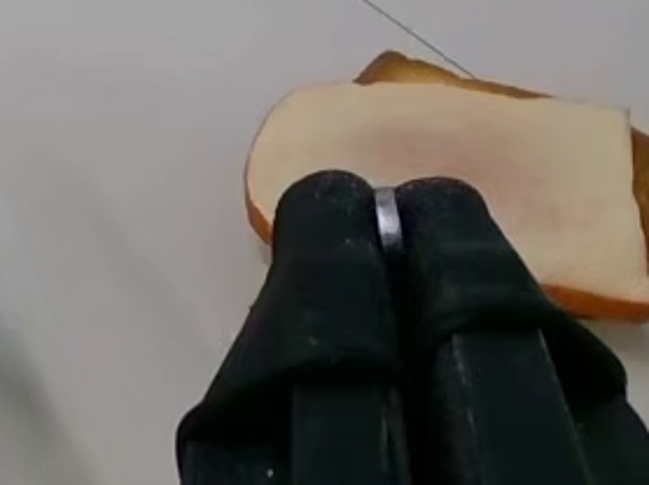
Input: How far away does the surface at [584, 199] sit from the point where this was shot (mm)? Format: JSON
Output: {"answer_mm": 306}
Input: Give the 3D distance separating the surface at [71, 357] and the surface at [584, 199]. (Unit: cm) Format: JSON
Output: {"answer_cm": 17.2}
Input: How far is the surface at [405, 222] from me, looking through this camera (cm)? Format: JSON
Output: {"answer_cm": 9.1}
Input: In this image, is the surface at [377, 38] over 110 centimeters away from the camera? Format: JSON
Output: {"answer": false}
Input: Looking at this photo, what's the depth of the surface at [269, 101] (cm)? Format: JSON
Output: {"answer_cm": 40.7}
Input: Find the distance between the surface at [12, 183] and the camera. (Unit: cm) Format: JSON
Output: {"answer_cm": 35.2}
